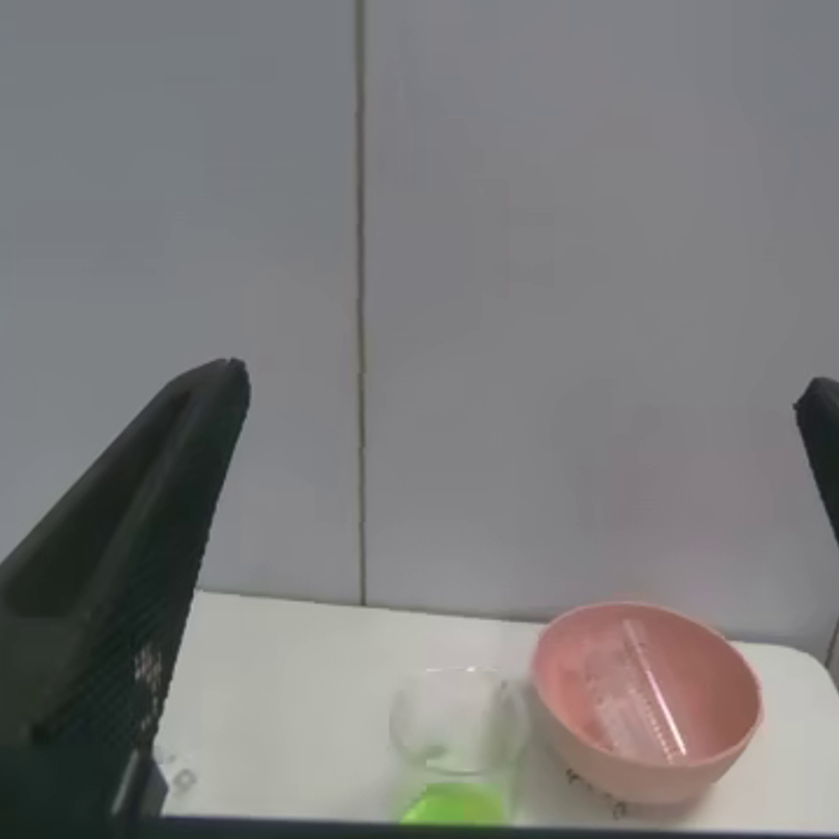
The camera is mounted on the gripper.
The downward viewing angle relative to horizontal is 25 degrees.
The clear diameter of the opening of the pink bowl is 14.1 cm.
